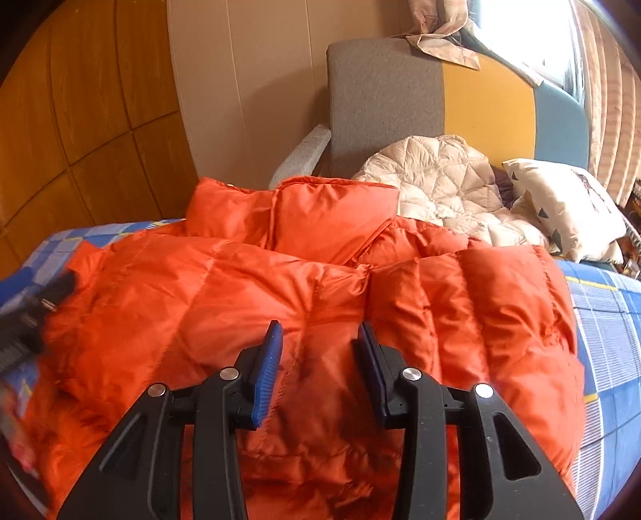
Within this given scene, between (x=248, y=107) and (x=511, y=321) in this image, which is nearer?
(x=511, y=321)

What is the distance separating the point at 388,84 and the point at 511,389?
0.83m

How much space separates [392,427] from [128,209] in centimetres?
130.6

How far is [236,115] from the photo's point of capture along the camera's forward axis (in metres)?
1.06

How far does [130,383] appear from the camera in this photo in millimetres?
88

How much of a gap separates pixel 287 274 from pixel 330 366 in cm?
6.2

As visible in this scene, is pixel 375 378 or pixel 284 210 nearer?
pixel 375 378

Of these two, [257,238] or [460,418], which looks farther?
[257,238]

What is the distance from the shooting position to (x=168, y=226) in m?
0.25

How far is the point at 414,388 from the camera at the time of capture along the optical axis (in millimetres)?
67

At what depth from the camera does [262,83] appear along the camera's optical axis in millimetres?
920

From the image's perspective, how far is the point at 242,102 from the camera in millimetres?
1005

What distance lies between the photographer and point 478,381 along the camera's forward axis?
3.78 inches

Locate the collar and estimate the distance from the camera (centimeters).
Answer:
(321, 216), 19.9 centimeters

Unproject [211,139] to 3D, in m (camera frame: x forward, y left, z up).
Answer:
(1.182, 0.627, 0.742)

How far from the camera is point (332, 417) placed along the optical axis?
8.8 centimetres

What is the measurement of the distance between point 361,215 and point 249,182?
1.31 metres

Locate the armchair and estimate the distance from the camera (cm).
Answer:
[385,104], 64.0 cm

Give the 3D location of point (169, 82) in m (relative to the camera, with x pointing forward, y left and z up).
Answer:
(0.884, 0.846, 1.043)
